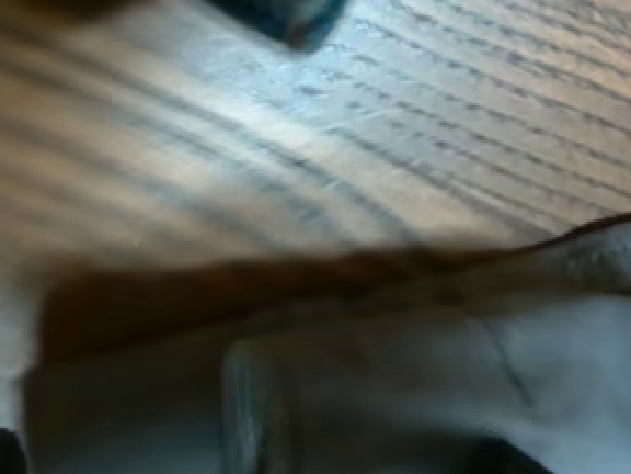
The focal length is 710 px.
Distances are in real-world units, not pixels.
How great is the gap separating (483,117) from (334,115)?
0.097 ft

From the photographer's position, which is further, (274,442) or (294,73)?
(294,73)

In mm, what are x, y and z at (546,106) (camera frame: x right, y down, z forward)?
(44, -25, 141)

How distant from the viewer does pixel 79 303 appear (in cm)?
12.6

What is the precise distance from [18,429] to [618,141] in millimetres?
129

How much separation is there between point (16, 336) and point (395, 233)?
0.239ft

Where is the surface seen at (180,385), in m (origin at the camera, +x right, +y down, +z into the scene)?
(-0.021, 0.023, 0.110)

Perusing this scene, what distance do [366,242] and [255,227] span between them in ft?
0.073

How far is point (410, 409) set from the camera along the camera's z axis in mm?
109

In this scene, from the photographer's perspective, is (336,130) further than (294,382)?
Yes

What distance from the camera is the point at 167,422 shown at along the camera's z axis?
0.107m

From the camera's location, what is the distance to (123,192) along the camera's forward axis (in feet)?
0.403

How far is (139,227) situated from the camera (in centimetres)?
12.5

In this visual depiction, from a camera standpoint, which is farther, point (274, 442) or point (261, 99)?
point (261, 99)

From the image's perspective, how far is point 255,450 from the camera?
4.03 inches

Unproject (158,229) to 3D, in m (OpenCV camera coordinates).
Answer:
(-0.028, -0.001, 0.126)

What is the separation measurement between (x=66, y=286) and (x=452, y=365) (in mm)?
67

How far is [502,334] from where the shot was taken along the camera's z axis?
12.1cm

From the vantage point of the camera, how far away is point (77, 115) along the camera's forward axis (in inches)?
4.62

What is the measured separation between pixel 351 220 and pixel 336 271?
0.010 m

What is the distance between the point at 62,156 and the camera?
118 millimetres
